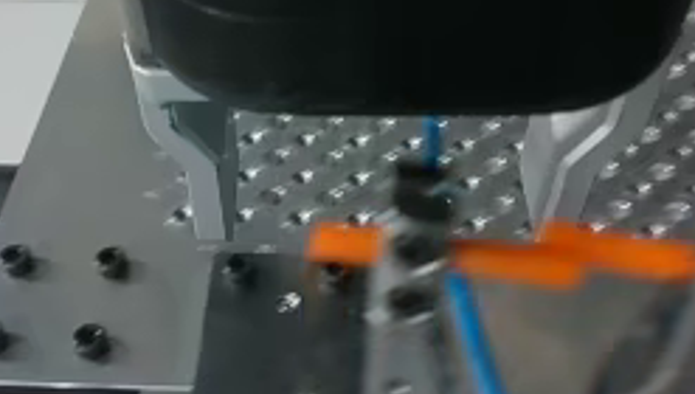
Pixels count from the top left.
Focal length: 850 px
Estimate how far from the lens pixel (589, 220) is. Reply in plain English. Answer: It's 29.8 centimetres away.
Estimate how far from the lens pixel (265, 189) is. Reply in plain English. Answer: It's 30.2 centimetres away.
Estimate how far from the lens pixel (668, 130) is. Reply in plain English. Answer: It's 33.2 centimetres away.
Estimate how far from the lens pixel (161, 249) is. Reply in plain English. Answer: It's 27.9 centimetres away.
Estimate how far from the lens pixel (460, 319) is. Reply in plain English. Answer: It's 26.5 centimetres away.
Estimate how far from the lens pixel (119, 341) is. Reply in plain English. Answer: It's 25.4 centimetres away.
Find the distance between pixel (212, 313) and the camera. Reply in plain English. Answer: Close to 25.7 centimetres.
